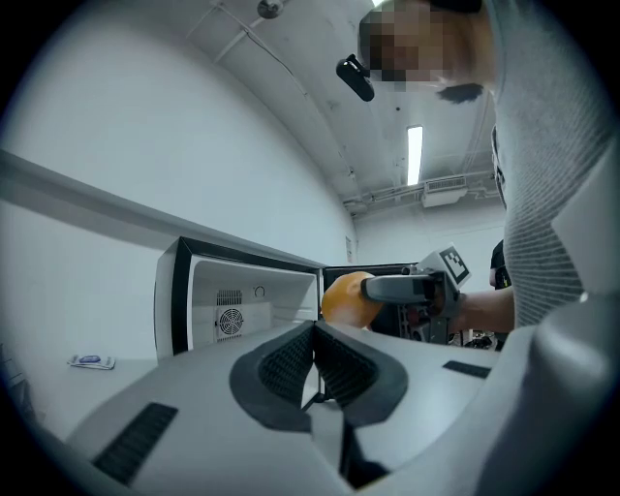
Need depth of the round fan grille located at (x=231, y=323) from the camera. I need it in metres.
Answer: It's roughly 0.40 m from the lens.
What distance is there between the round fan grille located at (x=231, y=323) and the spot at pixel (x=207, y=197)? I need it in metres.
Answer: Straight line: 0.76 m.
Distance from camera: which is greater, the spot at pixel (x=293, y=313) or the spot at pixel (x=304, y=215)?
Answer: The spot at pixel (x=304, y=215) is the farther one.
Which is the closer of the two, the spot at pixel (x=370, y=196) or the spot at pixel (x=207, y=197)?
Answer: Looks like the spot at pixel (x=207, y=197).
